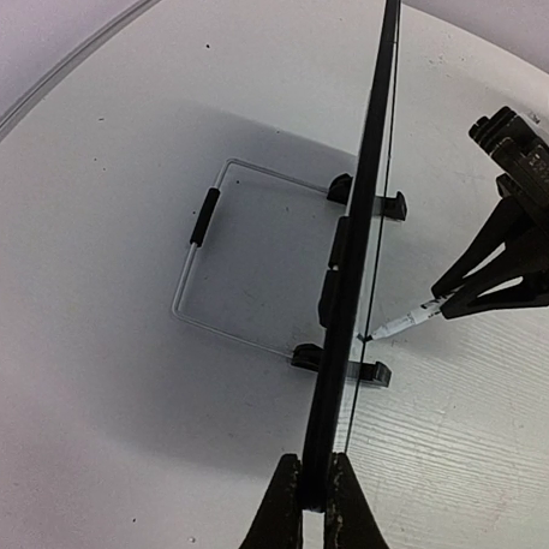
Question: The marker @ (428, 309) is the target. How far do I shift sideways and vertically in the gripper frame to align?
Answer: right by 7 cm and down by 5 cm

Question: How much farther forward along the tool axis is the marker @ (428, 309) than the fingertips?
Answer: roughly 15 cm

